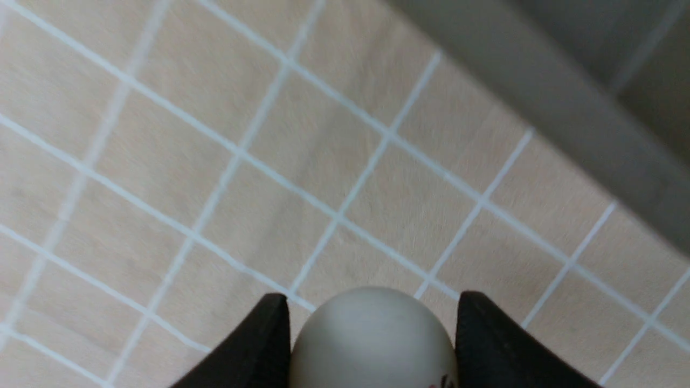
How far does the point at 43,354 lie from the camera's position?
0.214 m

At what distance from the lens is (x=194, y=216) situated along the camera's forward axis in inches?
7.96

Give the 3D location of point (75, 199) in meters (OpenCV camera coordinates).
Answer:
(-0.113, -0.001, 0.198)

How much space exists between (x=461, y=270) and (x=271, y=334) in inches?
5.22

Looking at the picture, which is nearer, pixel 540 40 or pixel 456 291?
pixel 540 40

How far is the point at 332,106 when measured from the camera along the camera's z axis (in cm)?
19.3

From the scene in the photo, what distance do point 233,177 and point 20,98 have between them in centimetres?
8.5

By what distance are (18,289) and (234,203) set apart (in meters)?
0.099

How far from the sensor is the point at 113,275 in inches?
8.15

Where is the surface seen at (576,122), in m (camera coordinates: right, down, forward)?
(0.089, -0.033, 0.199)

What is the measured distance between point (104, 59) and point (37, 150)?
0.046 m

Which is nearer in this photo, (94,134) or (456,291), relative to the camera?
(94,134)

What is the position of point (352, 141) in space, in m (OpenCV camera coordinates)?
(-0.001, -0.025, 0.197)

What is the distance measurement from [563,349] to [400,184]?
0.108 metres

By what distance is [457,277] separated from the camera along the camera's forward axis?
0.214 meters

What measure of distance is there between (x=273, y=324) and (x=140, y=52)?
13.5cm

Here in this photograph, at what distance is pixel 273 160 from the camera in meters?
0.198

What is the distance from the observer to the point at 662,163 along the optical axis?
0.673 ft

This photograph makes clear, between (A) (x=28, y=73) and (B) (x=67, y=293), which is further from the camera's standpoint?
(B) (x=67, y=293)

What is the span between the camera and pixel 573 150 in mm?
202

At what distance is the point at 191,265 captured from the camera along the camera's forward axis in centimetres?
20.7
